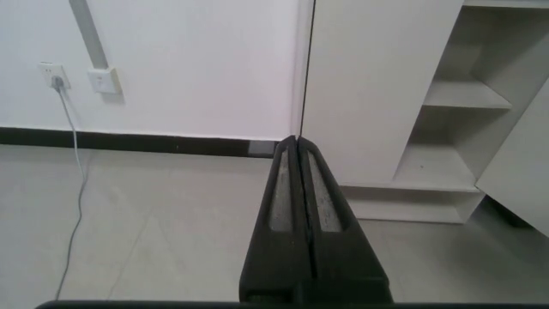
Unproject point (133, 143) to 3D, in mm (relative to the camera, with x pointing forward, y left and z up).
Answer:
(943, 474, 51)

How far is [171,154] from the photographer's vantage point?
0.95 m

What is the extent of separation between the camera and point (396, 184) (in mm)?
713

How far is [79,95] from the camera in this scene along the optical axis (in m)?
0.86

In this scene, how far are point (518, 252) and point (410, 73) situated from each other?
0.63 meters

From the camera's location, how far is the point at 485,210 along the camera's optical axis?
84.2 cm

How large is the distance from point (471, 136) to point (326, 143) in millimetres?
429

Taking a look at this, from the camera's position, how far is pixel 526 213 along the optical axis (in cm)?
58.7

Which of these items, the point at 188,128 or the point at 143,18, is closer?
the point at 143,18

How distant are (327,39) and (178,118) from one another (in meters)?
0.58

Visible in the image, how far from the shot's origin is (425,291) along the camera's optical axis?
666mm

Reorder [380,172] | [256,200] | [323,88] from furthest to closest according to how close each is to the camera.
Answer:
[256,200]
[380,172]
[323,88]

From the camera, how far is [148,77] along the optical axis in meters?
0.82

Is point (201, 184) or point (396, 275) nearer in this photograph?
point (396, 275)

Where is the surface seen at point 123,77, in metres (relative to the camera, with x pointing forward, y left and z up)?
(0.822, 0.442, 0.241)

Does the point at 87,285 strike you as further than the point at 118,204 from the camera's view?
No

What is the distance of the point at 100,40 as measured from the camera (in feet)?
2.49

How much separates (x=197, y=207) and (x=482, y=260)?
78.9cm

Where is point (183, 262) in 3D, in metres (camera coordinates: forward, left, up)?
(0.681, 0.220, -0.254)

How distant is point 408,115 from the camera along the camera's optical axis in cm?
58.1

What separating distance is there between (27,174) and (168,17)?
671 mm

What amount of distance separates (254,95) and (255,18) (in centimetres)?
21.4

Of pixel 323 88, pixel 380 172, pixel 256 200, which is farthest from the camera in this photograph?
pixel 256 200
